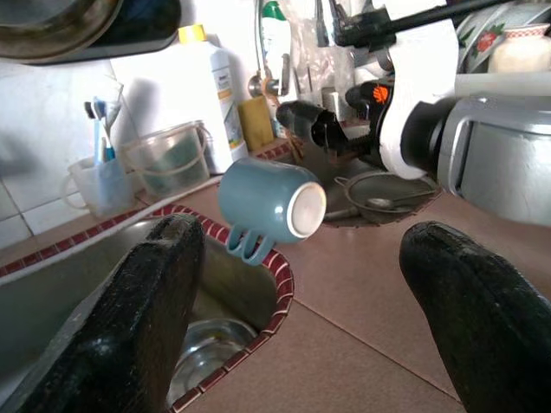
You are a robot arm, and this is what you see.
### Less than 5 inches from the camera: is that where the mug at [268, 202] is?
no

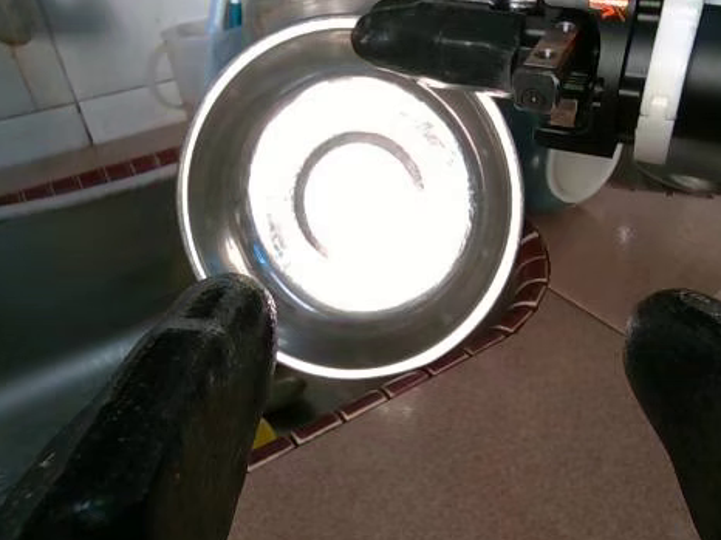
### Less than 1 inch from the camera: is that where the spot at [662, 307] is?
no

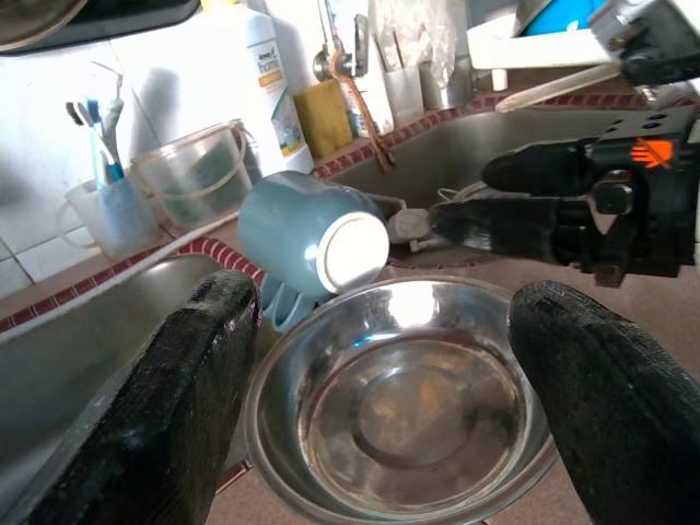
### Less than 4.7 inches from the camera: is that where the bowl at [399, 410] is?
no

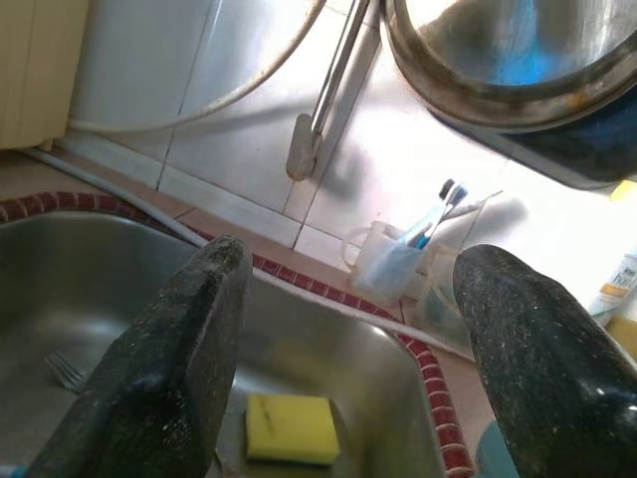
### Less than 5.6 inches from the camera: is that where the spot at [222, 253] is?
yes

